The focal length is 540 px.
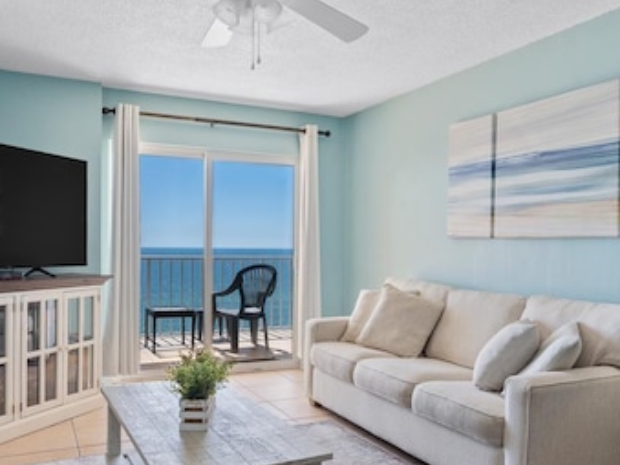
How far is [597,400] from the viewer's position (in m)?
2.49

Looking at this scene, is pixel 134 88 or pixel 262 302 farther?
pixel 262 302

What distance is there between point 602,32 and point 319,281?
3.12 m

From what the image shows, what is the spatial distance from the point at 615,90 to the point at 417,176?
174 centimetres

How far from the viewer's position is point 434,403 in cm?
275

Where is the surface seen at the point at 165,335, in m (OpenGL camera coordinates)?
(-1.71, -1.22, -6.21)

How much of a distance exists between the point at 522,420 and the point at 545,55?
2283mm

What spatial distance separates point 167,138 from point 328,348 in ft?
7.90

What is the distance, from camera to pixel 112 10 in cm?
296

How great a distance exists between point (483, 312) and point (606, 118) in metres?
1.33

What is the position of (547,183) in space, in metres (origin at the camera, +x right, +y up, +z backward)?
(1.45, 0.29, -3.38)

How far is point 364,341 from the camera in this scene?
3.88m

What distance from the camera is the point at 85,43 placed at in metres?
3.44

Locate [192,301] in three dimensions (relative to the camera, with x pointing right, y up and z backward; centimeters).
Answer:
(-121, -71, -542)

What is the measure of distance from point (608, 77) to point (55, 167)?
11.9 ft

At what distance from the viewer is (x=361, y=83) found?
4387 mm

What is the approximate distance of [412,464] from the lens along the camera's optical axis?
303cm

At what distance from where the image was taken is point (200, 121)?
4.86 meters

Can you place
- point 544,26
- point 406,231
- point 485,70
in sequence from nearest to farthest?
1. point 544,26
2. point 485,70
3. point 406,231

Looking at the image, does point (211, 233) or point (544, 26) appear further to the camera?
point (211, 233)

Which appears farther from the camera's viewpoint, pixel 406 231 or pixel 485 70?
pixel 406 231

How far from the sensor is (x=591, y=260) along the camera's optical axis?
125 inches

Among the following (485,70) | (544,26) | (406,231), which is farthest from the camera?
(406,231)
